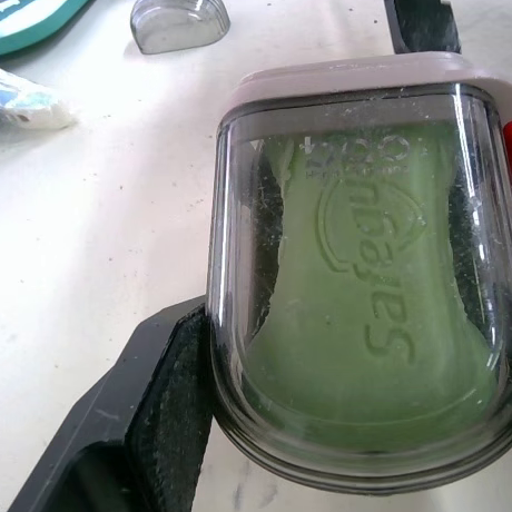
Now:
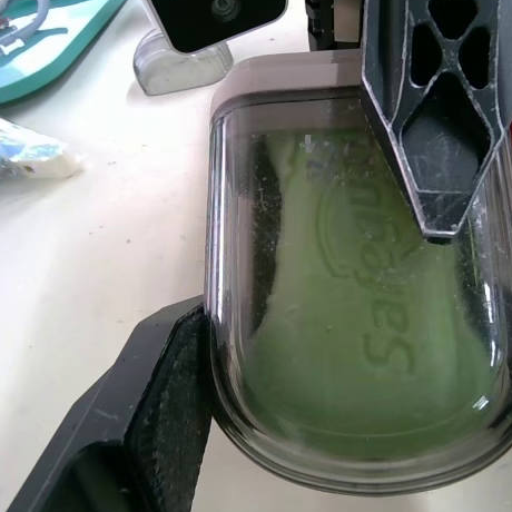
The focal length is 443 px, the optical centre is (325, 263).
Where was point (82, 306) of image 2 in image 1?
[74, 246]
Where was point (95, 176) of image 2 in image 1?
[90, 128]
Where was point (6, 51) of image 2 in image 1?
[1, 8]
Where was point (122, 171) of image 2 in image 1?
[117, 124]
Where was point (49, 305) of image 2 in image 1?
[41, 245]
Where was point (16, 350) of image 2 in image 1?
[7, 285]
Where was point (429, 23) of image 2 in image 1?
moved
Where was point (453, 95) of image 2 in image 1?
moved
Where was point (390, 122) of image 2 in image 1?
moved
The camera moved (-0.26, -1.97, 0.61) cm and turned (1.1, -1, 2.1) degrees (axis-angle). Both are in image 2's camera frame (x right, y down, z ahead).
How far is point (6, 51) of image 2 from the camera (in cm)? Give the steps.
In image 1: (1, 8)
Lens distortion: too large to triangulate
Depth ≈ 38.9 cm
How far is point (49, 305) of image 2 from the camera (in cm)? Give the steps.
In image 1: (41, 245)
Lens distortion: too large to triangulate
Depth ≈ 20.4 cm
